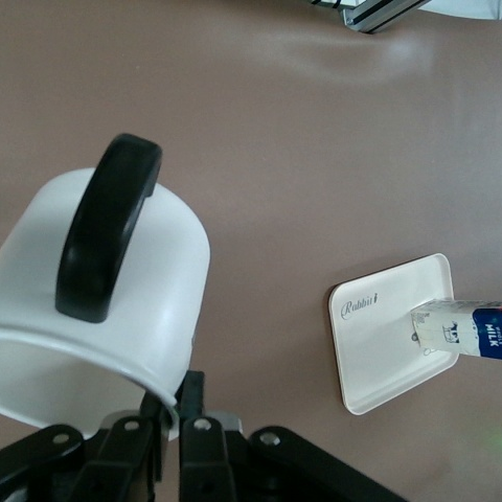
Side to side, the width of the cup is about 82 mm.
Measured along its longest side, the cup is about 119 mm.
The tray appears at a camera distance of 693 mm.
From where the picture was taken, the milk is about 625 mm away.
